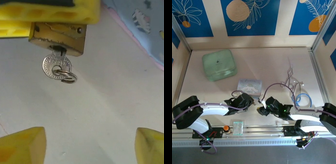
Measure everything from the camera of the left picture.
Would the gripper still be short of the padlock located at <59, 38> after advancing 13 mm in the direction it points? yes
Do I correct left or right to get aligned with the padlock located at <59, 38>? Looks like left.
